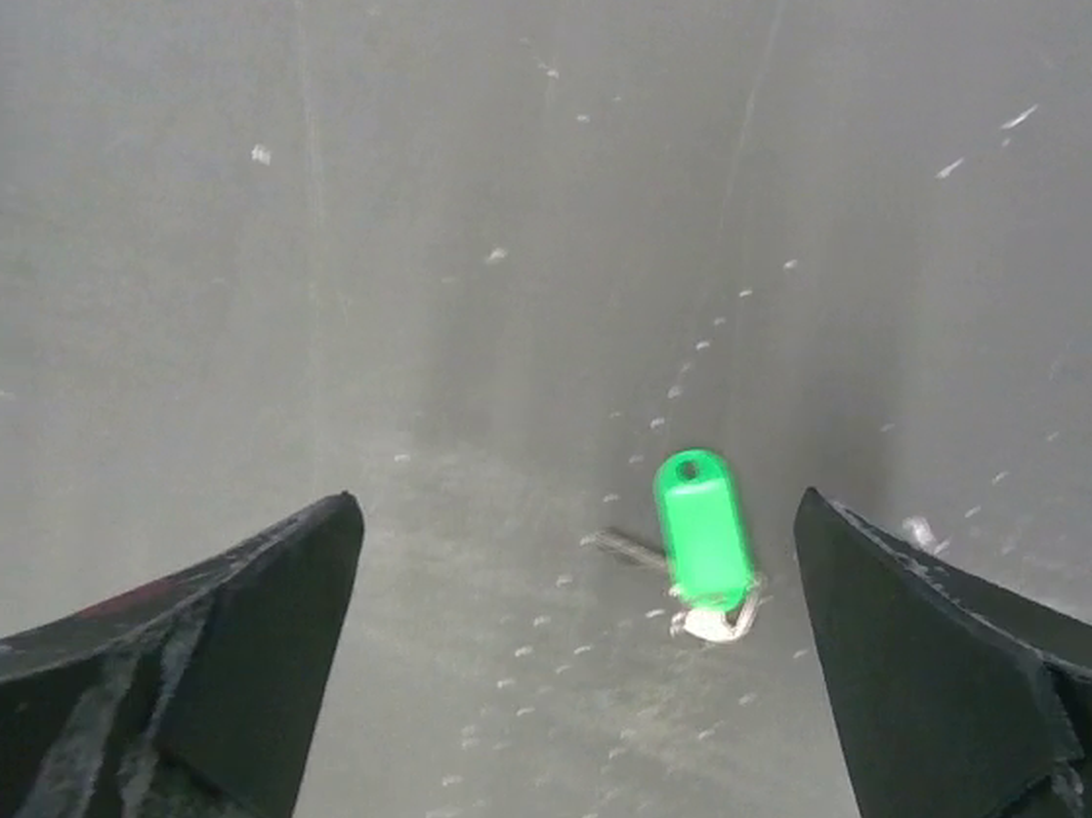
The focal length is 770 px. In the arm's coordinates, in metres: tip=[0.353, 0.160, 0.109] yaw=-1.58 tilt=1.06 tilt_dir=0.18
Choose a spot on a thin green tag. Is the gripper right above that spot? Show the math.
Thin green tag: at (696, 489)
Going straight down, the gripper lands at: (675, 515)
Gap right in the picture ~ 0.007 m
Gap up in the picture ~ 0.008 m
Picture right, in the arm's axes = (cos(yaw), sin(yaw)) = (cos(-1.58), sin(-1.58)) = (-0.009, -1.000)
Picture up, in the arm's axes = (-sin(yaw), cos(yaw)) = (1.000, -0.009)
Move = gap right * picture right + gap up * picture up = 0.007 * (-0.009, -1.000) + 0.008 * (1.000, -0.009) = (0.008, -0.007) m
New position = tip + move = (0.353, 0.160) + (0.008, -0.007) = (0.361, 0.153) m
Length of the move = sqrt(0.008**2 + (-0.007)**2) = 0.011 m
Lined up (within 0.02 m)? 0.011 < 0.02, so yes
